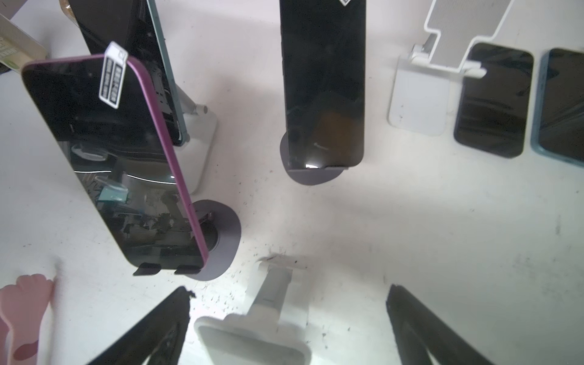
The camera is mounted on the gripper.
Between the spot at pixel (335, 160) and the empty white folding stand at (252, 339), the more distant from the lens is the spot at pixel (335, 160).
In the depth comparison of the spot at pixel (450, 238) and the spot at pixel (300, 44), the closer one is the spot at pixel (300, 44).
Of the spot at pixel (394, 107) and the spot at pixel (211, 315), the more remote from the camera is the spot at pixel (394, 107).
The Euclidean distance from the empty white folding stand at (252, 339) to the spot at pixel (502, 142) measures 32.1 centimetres.
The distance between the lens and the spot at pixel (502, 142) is 24.0 centimetres.
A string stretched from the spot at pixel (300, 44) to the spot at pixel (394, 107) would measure 15.5 centimetres.
